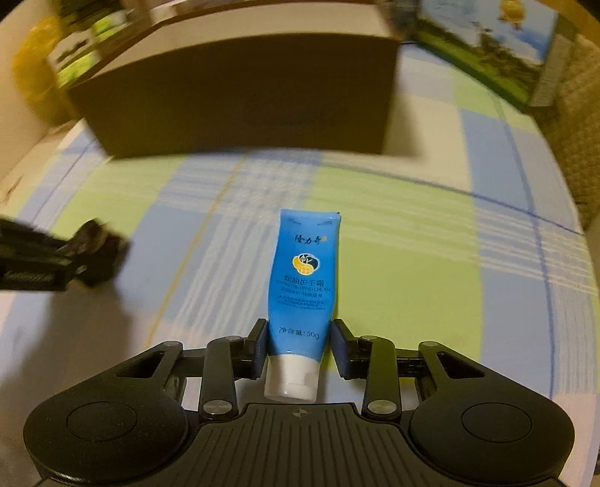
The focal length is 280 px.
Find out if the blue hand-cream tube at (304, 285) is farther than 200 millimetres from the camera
No.
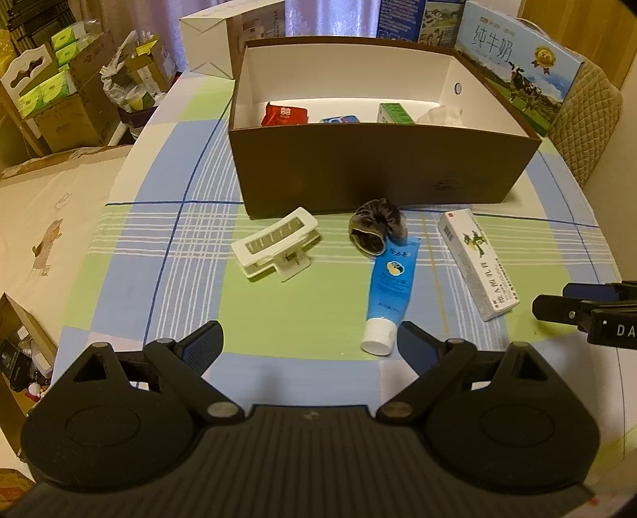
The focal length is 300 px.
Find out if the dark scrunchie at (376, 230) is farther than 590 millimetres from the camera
No.
